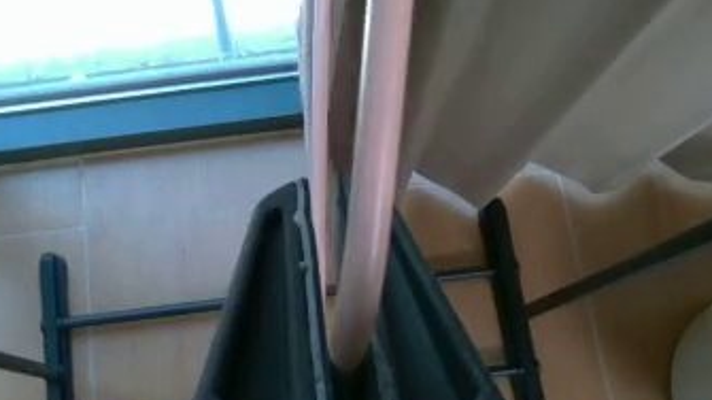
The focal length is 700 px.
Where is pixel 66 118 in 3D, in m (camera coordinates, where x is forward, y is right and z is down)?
(1.171, -0.508, -0.145)

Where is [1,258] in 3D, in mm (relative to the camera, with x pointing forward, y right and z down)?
(1149, -626, 102)

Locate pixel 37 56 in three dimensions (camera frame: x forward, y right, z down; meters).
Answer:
(1.067, -0.511, -0.231)

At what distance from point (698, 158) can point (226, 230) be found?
2.612ft

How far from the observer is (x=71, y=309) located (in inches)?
44.42

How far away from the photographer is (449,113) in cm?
98.5

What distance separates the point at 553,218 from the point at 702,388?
1.164 feet

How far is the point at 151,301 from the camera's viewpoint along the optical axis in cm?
114.6

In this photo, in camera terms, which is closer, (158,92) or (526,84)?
(526,84)

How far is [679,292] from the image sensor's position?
4.045ft

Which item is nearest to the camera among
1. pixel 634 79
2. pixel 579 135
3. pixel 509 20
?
pixel 509 20

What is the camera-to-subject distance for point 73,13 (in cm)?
98.1

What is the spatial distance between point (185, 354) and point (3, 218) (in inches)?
16.43

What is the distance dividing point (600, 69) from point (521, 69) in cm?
9.0

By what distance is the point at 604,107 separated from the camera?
3.356ft

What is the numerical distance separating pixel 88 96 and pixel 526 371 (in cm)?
87.1

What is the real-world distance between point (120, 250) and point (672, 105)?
34.27 inches

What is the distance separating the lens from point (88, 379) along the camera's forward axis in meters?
1.098

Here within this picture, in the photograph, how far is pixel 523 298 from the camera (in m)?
1.167

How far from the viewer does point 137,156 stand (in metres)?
1.229

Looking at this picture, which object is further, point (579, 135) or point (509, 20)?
point (579, 135)

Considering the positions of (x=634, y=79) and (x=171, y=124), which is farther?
(x=171, y=124)

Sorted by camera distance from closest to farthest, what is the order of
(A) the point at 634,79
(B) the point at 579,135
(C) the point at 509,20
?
(C) the point at 509,20, (A) the point at 634,79, (B) the point at 579,135
